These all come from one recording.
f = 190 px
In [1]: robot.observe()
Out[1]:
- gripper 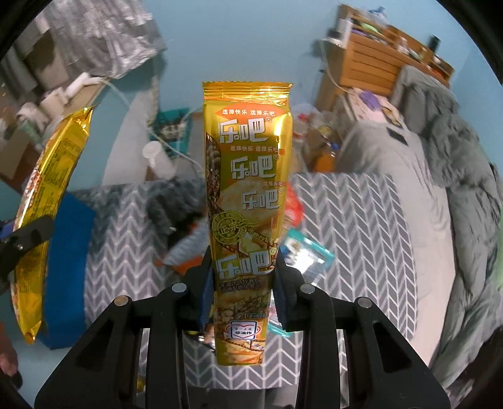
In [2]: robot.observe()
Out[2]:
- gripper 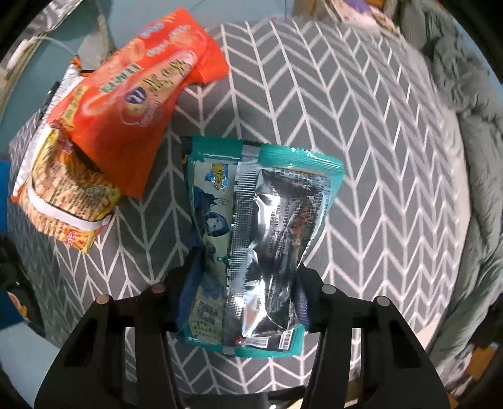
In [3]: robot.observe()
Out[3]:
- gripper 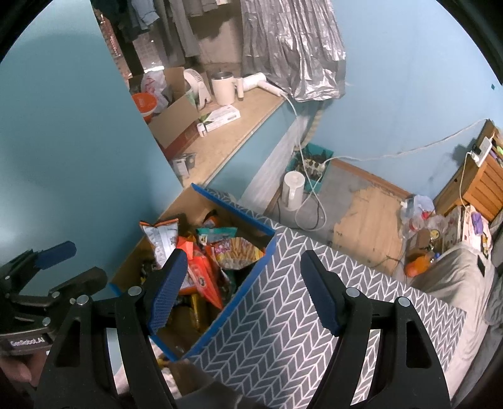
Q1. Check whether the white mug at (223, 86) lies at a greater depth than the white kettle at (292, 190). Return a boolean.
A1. False

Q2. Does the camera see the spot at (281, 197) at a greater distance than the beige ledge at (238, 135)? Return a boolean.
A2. True

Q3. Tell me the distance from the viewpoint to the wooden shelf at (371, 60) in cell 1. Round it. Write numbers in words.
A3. Sixty-nine centimetres.

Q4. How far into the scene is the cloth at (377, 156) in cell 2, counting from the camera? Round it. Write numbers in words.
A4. Twelve centimetres.

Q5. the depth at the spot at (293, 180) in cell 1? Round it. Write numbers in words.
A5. Thirty-six centimetres.

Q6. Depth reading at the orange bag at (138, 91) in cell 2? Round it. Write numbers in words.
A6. Nine centimetres.

